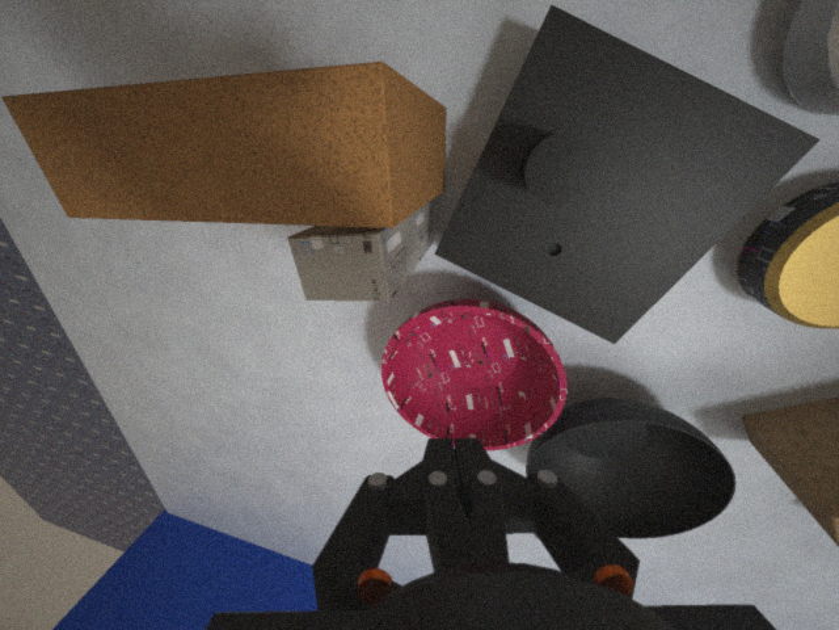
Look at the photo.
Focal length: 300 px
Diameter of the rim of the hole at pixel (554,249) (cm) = 0.8
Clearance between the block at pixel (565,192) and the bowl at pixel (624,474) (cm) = 5.5
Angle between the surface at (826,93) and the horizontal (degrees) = 90
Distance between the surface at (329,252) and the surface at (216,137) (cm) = 6.1
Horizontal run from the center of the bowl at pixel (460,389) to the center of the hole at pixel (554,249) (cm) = 12.3
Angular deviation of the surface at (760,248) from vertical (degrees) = 0
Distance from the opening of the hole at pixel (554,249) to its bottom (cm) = 0.5
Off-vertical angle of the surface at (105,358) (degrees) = 90
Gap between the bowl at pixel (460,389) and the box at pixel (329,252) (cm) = 3.6
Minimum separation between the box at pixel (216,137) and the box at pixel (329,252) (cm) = 0.6
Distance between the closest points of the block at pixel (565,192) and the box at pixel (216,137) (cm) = 1.5
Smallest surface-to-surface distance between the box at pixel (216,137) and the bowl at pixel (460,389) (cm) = 7.3
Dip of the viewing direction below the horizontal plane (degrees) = 59
